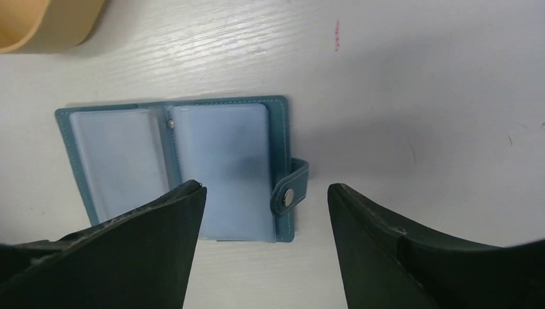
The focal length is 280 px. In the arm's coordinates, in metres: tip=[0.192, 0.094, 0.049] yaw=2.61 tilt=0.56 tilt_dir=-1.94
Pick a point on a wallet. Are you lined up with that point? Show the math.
Wallet: pixel (144, 146)
Where the gripper would land: (271, 165)
Error right in the picture ≈ -0.088 m
Error up in the picture ≈ 0.009 m
Picture right, in the arm's axes = (cos(yaw), sin(yaw)) = (cos(2.61), sin(2.61)) = (-0.862, 0.507)
Picture up, in the arm's axes = (-sin(yaw), cos(yaw)) = (-0.507, -0.862)
Move = error right × picture right + error up × picture up = -0.088 × (-0.862, 0.507) + 0.009 × (-0.507, -0.862) = (0.071, -0.052) m
New position = tip + move = (0.192, 0.094) + (0.071, -0.052) = (0.263, 0.042) m
Distance to move = √(0.071² + (-0.052)²) = 0.088 m
Lined up (within 0.02 m)? 0.088 ≥ 0.02, so no
